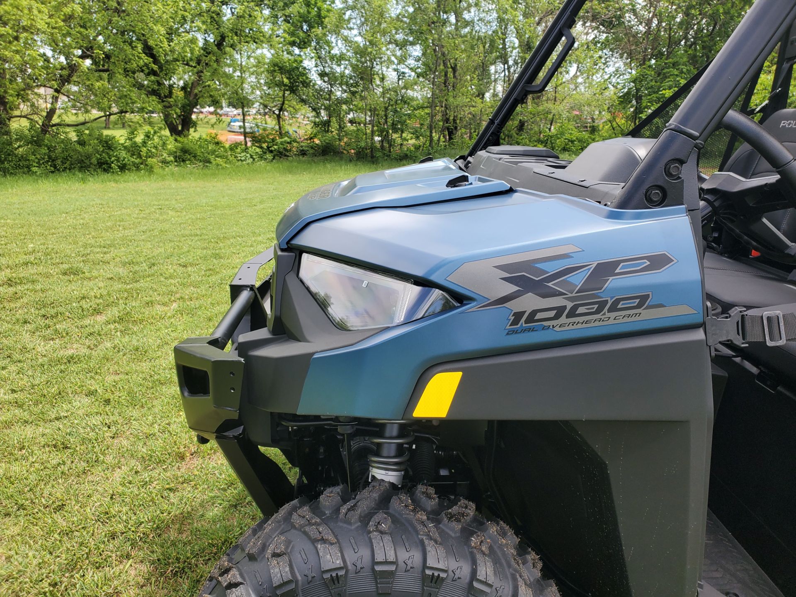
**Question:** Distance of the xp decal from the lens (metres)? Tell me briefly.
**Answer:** Around 1.55 m.

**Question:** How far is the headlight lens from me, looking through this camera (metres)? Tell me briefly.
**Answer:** Close to 1.65 m.

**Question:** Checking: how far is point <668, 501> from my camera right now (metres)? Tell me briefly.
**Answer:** Somewhere near 1.63 m.

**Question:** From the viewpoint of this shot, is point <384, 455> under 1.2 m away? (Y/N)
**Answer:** N

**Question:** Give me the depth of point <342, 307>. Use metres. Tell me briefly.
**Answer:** The depth is 1.67 m.

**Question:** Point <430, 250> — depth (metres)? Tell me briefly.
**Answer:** Roughly 1.61 m.

